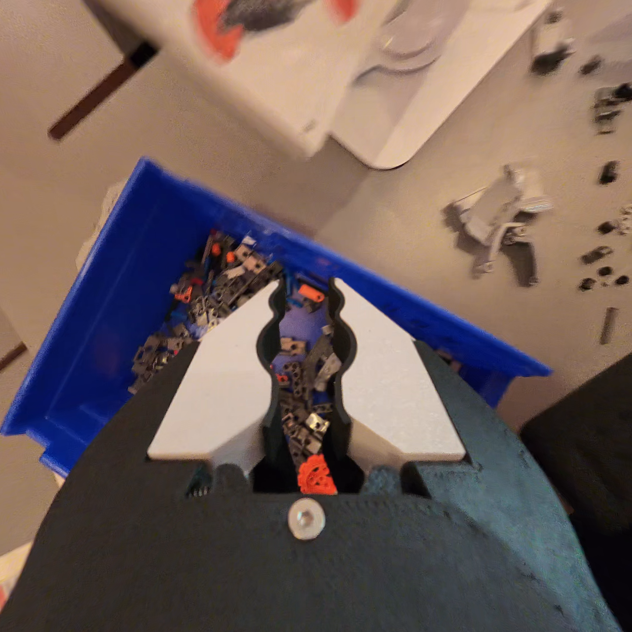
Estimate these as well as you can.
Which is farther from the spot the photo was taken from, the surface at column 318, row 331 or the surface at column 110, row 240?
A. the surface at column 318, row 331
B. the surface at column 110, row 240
A

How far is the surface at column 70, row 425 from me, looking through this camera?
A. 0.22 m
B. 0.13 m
A

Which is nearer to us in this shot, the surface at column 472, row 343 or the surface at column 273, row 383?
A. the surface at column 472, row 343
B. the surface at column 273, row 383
B

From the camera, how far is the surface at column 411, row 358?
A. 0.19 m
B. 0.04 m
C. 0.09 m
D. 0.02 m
C

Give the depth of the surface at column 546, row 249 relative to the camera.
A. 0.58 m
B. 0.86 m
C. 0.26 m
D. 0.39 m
C

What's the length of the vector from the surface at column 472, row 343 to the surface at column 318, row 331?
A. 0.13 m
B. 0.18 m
A

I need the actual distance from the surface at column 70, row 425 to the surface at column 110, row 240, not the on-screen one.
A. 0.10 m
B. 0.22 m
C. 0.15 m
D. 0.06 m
C

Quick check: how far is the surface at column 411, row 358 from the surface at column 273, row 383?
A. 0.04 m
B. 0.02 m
A

